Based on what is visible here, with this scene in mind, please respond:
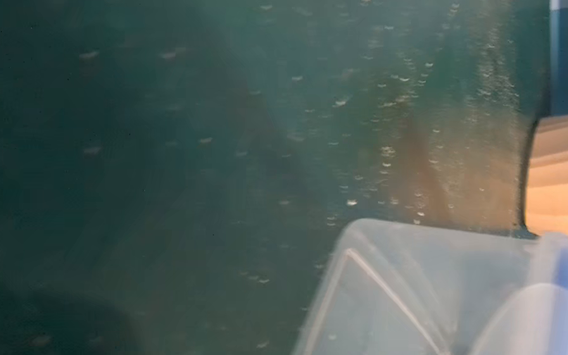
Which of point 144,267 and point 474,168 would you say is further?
point 474,168

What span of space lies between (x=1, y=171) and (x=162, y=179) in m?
0.031

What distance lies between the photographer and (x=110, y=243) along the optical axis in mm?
96

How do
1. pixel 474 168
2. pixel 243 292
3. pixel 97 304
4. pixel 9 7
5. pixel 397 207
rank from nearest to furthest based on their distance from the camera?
1. pixel 9 7
2. pixel 97 304
3. pixel 243 292
4. pixel 397 207
5. pixel 474 168

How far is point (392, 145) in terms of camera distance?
7.62 inches

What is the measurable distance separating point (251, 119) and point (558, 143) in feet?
1.618

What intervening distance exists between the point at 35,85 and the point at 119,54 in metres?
0.016

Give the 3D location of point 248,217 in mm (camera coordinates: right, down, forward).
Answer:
(-9, 11, 126)

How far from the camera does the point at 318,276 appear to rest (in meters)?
0.160

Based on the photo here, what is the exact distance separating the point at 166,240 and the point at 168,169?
1.6cm

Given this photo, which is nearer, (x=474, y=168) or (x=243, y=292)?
(x=243, y=292)

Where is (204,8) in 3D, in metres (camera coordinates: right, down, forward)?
(-0.018, -0.038, 0.103)

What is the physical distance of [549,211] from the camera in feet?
1.600

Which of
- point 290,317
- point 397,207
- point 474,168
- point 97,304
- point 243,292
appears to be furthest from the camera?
point 474,168

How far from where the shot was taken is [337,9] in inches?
5.65

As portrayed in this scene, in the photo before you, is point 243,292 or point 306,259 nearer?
point 243,292

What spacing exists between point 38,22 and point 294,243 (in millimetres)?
94

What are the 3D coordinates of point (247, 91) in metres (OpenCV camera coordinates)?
(-0.009, -0.022, 0.118)

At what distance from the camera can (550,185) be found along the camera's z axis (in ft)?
1.567

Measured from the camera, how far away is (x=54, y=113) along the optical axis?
0.083 metres

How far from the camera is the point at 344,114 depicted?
15.7 cm

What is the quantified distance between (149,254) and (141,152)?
2.2 cm

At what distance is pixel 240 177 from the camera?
12.1cm
